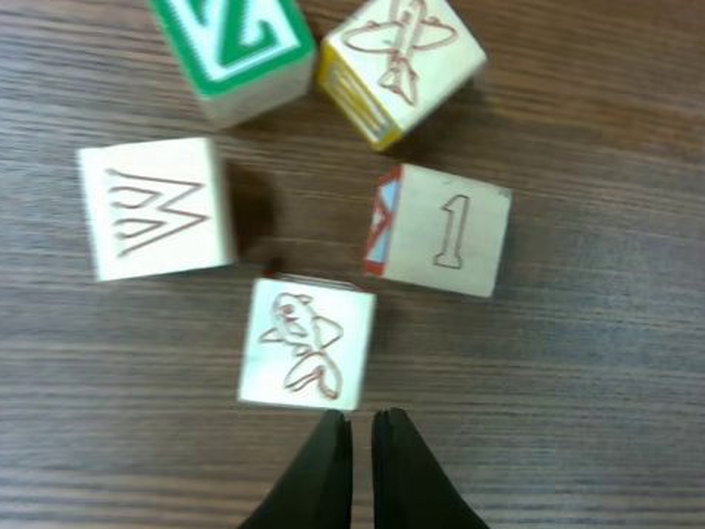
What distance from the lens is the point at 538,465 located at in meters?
0.16

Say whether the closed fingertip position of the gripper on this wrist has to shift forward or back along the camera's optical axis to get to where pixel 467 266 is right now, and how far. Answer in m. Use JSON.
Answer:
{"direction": "forward", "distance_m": 0.028}

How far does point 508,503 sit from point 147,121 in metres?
0.17

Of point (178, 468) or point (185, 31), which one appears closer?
point (185, 31)

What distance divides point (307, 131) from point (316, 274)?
43 mm

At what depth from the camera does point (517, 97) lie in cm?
15.5

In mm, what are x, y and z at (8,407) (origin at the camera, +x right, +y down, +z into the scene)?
(-97, 41, 137)

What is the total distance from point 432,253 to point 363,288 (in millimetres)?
35

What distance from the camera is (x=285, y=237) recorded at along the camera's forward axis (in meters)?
0.15

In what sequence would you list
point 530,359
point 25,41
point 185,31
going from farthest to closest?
point 530,359 → point 25,41 → point 185,31

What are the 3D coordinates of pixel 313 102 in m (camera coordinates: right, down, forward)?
(-0.012, -0.049, 0.145)

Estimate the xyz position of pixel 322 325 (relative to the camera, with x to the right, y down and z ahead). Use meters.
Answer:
(-0.007, 0.015, 0.118)

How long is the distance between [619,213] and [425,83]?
3.59 inches

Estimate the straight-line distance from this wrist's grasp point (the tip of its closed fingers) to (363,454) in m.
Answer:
0.06

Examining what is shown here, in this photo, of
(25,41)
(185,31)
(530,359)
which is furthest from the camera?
(530,359)

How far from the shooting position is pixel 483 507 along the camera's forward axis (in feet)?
0.53

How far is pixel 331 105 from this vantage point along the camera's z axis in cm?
14.5

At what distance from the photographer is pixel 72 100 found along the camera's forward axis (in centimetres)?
13.5

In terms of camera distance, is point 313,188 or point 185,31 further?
point 313,188

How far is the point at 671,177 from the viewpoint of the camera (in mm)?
165

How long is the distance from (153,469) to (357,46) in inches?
5.22

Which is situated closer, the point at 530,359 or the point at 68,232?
the point at 68,232

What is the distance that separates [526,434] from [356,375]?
3.09 inches

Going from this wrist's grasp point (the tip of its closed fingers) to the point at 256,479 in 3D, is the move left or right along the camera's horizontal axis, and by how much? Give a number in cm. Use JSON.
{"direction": "left", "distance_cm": 3.2}

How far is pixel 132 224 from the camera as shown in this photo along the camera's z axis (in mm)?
110

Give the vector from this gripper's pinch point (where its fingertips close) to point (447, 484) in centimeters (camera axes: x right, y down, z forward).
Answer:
(1.1, -0.4, -3.1)

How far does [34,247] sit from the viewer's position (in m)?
0.14
